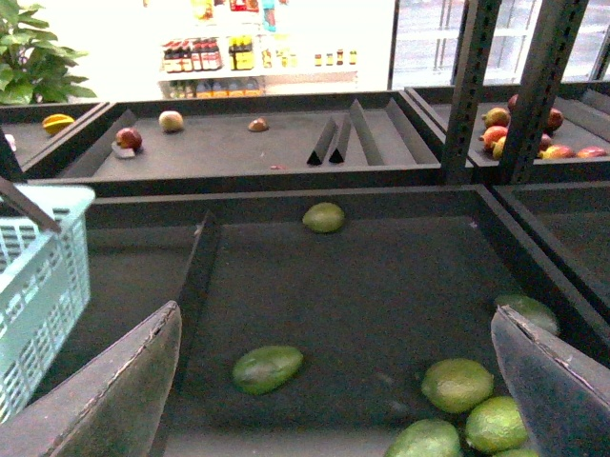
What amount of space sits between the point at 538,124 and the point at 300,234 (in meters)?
0.564

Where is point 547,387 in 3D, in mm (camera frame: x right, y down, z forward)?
(51, 33, 80)

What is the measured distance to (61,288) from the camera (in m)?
0.526

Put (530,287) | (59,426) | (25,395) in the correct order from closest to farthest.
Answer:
1. (59,426)
2. (25,395)
3. (530,287)

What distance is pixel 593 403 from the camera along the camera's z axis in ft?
0.227

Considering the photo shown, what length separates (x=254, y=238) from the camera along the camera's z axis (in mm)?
853

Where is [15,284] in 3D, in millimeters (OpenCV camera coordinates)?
(-324, 57, 420)

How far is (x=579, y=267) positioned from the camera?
62.9 cm

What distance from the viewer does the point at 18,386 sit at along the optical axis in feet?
1.479

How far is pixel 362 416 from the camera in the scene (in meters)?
0.493

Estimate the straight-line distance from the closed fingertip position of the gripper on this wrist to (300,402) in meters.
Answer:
0.465

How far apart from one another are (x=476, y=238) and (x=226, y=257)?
0.543 m

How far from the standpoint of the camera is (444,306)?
661mm

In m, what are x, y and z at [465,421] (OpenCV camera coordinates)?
(0.200, 0.235, 0.469)

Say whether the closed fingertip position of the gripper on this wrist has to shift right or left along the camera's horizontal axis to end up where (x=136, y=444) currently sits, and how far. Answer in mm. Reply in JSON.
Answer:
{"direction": "left", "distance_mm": 43}

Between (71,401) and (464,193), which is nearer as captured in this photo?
(71,401)

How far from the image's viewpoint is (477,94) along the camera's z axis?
2.620 feet

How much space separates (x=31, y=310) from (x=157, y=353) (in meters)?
0.485

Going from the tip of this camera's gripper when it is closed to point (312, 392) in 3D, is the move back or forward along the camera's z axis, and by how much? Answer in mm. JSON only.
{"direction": "forward", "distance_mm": 427}

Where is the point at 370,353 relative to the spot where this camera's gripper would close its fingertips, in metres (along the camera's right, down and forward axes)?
(0.091, 0.162, 0.479)

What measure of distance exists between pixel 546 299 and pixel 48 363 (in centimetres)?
76.2

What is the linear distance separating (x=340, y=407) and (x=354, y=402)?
0.066ft

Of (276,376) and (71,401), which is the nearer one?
(71,401)

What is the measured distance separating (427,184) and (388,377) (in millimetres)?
530

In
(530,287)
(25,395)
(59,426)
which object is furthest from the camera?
(530,287)

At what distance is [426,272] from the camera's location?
73.8cm
